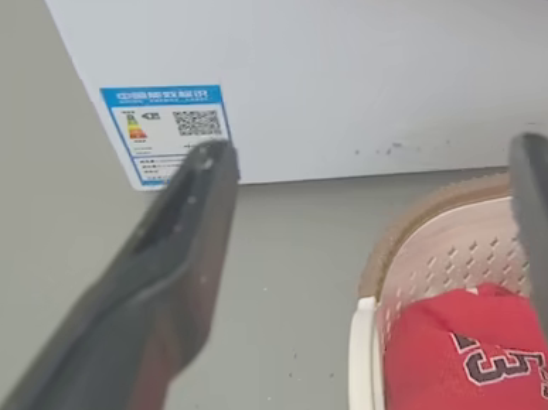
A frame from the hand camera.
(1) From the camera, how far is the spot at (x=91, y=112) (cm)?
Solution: 60.1 centimeters or so.
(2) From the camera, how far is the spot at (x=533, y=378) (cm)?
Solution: 33.5 centimeters or so.
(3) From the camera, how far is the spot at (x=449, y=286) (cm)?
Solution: 40.8 centimeters or so.
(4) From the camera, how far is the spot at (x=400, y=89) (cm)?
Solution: 41.5 centimeters or so.
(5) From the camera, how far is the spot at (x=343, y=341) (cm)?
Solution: 47.4 centimeters or so.
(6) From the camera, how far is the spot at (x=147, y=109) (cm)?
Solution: 43.1 centimeters or so.
